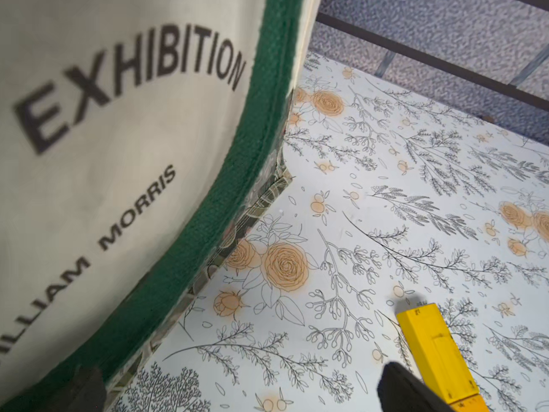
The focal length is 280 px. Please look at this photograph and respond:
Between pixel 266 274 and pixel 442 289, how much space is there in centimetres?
15.5

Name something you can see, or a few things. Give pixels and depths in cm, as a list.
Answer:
- yellow block (437,348): 22.0 cm

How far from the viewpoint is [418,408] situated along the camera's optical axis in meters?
0.08

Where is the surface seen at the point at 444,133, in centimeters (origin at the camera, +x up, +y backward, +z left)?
(8.1, -37.3, -20.0)

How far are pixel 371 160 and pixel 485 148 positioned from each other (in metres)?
0.16

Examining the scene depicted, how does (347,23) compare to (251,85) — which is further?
(347,23)

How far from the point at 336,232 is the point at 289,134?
0.11 m

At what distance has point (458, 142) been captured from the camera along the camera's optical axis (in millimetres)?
370

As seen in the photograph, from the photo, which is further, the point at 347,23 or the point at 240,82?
the point at 347,23

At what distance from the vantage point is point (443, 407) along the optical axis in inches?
3.12

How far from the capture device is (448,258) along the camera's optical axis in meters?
0.28

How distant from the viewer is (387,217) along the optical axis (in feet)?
0.95

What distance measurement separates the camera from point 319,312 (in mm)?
226

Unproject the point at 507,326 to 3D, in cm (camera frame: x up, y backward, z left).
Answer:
(-9.6, -26.3, -19.2)

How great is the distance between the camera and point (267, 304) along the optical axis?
21.7 centimetres

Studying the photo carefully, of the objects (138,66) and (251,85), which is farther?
(251,85)

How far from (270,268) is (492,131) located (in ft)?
1.13

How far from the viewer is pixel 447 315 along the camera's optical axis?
0.830ft
